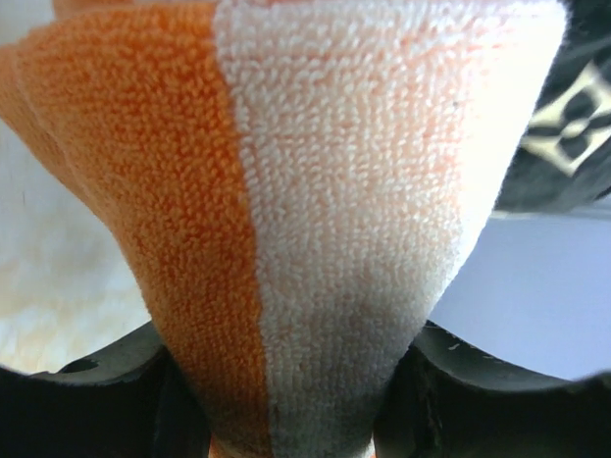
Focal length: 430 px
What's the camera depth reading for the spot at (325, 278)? 0.064 m
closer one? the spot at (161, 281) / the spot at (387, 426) The spot at (161, 281)
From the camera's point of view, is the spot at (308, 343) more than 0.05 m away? Yes
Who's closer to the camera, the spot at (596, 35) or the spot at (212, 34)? The spot at (212, 34)
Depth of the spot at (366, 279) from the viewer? 0.066 m
